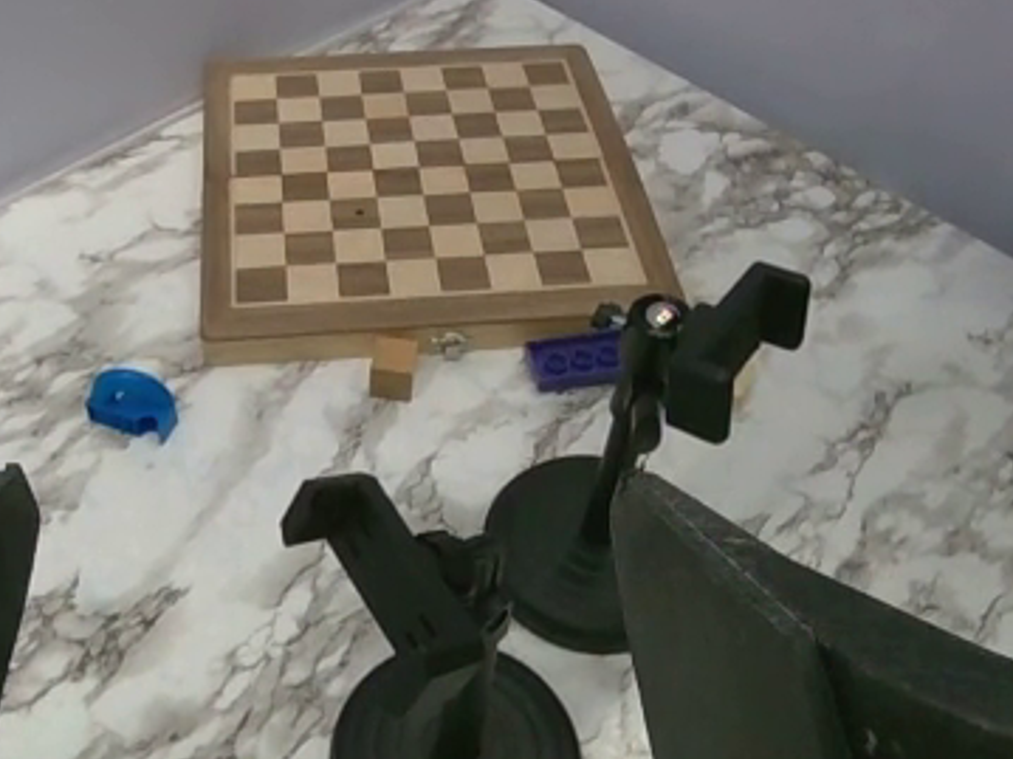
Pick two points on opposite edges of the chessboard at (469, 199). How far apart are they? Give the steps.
Actual size ≈ 28.6 cm
Opposite edges: (204, 213), (641, 191)
Size in the image = √((641 − 204)² + (213 − 191)²) = 438 px
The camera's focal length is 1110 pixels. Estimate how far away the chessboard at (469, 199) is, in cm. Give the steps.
Depth = focal length × actual size ÷ size in the image = 1110 × 28.6 ÷ 438 = 72.5 cm
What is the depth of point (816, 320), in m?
0.686
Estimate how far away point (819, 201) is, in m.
0.762
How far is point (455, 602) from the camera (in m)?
0.317
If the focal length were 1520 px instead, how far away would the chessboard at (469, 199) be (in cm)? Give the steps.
Depth = focal length × actual size ÷ size in the image = 1520 × 28.6 ÷ 438 = 99.3 cm
